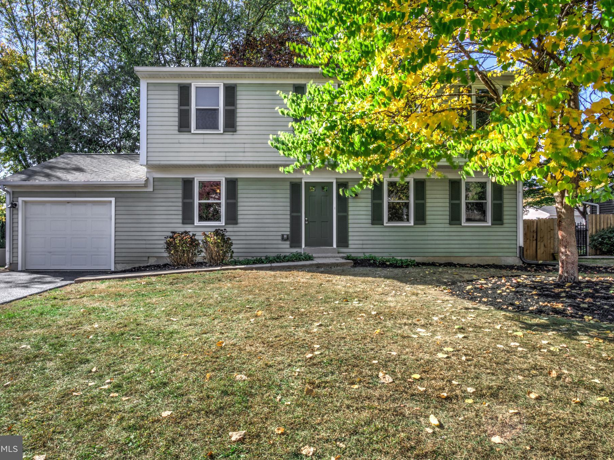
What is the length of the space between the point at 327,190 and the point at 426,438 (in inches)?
378

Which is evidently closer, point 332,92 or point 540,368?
point 540,368

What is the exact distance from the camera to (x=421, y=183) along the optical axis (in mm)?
11860

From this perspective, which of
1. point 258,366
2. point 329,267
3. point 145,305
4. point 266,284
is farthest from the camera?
point 329,267

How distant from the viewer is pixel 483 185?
39.5 ft

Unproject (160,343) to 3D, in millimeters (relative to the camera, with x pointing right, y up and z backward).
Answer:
(-1518, -1182, -3772)

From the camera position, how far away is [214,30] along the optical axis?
1906 centimetres

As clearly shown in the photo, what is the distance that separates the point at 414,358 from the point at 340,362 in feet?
2.28

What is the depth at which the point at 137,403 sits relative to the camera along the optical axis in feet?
8.62

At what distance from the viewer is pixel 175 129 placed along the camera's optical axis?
35.7 feet

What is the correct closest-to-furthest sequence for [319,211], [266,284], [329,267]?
[266,284]
[329,267]
[319,211]

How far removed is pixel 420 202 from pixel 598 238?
10.3 m

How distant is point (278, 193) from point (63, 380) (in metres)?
8.81

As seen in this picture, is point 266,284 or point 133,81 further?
point 133,81

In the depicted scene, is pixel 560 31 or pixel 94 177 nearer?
pixel 560 31

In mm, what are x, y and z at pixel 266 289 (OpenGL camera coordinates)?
(-718, -1040, -6434)

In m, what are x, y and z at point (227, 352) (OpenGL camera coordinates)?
(-0.76, -1.18, -3.53)

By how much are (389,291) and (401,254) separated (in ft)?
18.2

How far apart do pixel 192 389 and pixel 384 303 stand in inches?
133

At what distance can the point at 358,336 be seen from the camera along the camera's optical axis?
4019 millimetres

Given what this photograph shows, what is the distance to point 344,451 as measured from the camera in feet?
7.11

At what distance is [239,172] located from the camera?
1119cm

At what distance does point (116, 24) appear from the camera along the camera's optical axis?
17990 mm
